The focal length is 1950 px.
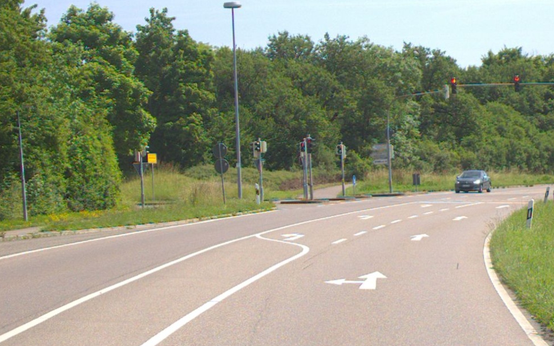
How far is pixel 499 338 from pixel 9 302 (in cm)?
728

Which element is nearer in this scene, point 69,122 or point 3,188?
point 3,188

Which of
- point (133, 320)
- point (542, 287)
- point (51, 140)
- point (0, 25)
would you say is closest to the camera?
point (133, 320)

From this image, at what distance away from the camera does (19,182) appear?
7116 cm

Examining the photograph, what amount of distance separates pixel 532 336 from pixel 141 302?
646cm

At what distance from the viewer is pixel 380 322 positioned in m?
20.5

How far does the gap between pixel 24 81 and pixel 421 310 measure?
4190 centimetres

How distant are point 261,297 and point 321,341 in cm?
672

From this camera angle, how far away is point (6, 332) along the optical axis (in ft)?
63.0

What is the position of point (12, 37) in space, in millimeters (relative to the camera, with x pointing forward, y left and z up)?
(67721, 9090, 4604)

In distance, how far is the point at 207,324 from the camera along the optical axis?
66.2ft

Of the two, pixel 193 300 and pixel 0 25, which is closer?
pixel 193 300

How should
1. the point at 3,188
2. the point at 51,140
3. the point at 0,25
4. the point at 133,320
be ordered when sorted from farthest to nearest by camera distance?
the point at 51,140 → the point at 3,188 → the point at 0,25 → the point at 133,320

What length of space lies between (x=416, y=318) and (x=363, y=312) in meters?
1.14

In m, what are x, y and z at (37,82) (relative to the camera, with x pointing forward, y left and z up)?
(67.16, 8.18, 3.08)

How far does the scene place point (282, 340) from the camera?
18468 millimetres

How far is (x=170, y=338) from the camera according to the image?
18529 mm

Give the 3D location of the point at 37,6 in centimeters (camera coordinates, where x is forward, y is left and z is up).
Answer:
(6684, 812, 561)

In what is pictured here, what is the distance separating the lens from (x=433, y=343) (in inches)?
703

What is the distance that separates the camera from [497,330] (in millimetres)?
19392

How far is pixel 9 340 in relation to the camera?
59.9 ft

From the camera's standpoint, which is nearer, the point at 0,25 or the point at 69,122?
the point at 0,25

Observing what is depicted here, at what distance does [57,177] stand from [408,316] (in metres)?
55.3
